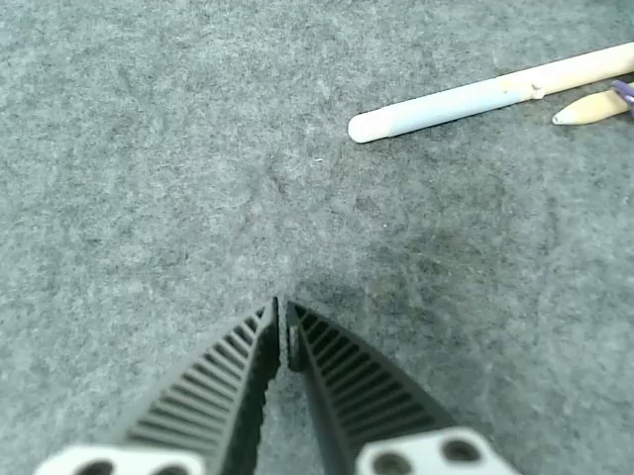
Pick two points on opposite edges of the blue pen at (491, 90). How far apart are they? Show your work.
Real size ≈ 1.2 cm
Opposite edges: (488, 79), (496, 108)
Apparent size = √((496 − 488)² + (108 − 79)²) = 30 px
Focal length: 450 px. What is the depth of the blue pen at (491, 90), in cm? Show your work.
Depth = focal length × real size ÷ apparent size = 450 × 1.2 ÷ 30 = 18.0 cm
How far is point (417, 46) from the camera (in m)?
0.200
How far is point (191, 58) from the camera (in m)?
0.197
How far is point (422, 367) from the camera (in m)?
0.153
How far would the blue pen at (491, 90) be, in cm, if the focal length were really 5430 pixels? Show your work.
Depth = focal length × real size ÷ apparent size = 5430 × 1.2 ÷ 30 = 217.2 cm
